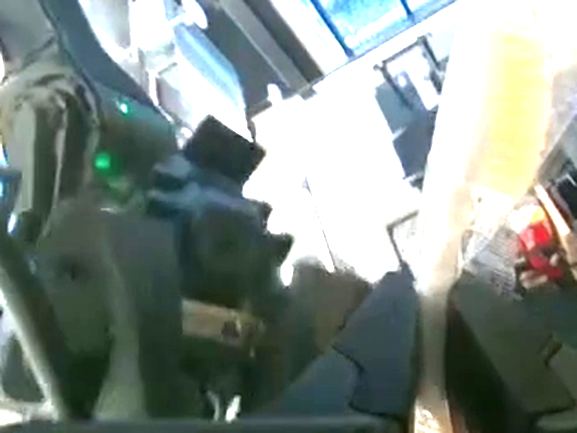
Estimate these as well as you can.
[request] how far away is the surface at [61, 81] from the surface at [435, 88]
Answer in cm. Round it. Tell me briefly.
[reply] Looks like 439 cm.
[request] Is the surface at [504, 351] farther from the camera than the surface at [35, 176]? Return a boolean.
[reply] False
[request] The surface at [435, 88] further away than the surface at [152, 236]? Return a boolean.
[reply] True
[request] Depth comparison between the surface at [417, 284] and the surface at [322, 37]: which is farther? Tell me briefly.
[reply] The farther one is the surface at [322, 37].
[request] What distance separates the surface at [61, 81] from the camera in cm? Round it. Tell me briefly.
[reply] The camera is 29 cm from the surface at [61, 81].
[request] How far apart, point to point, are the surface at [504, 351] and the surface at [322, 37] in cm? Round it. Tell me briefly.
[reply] Roughly 556 cm in a straight line.
